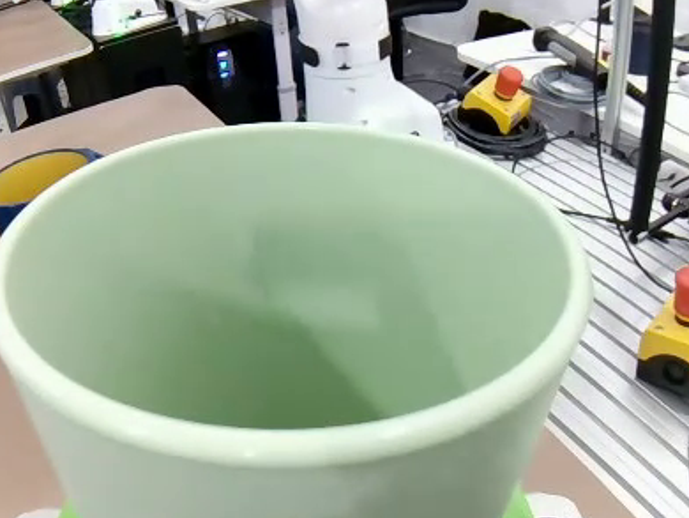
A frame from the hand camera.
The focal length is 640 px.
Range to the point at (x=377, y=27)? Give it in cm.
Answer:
73.7
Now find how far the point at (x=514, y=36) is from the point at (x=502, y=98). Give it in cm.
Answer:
37.2
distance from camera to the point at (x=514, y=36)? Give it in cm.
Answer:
118.7
